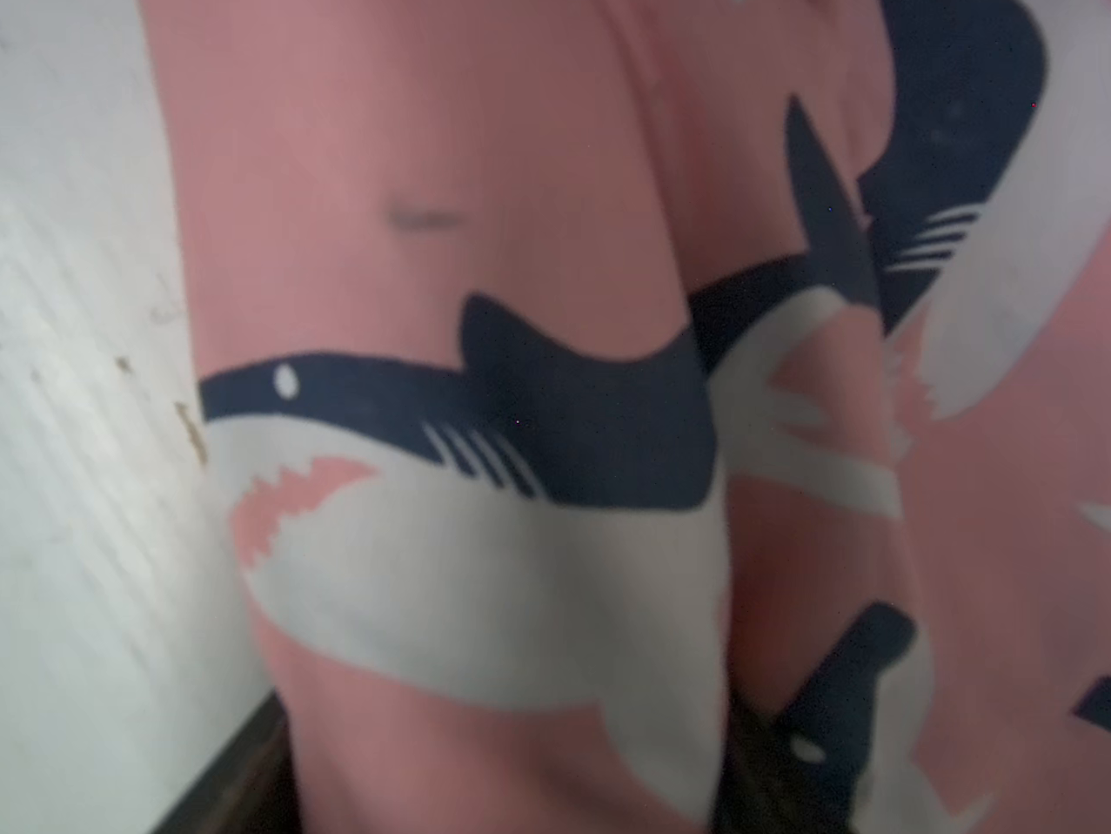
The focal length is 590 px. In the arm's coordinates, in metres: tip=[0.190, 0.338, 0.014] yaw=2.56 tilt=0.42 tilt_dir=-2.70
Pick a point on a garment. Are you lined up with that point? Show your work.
Garment: pixel (747, 210)
Spot straight below the gripper: (481, 686)
Offset right in the image ~ 0.031 m
Offset up in the image ~ 0.072 m
Image right, in the arm's axes = (cos(yaw), sin(yaw)) = (cos(2.56), sin(2.56)) = (-0.836, 0.549)
Image up, in the arm's axes = (-sin(yaw), cos(yaw)) = (-0.549, -0.836)
Move = offset right * image right + offset up * image up = 0.031 * (-0.836, 0.549) + 0.072 * (-0.549, -0.836) = (-0.065, -0.043) m
New position = tip + move = (0.190, 0.338) + (-0.065, -0.043) = (0.125, 0.295) m
Distance to move = sqrt((-0.065)**2 + (-0.043)**2) = 0.078 m
Lined up (within 0.02 m)? 0.078 >= 0.02, so no
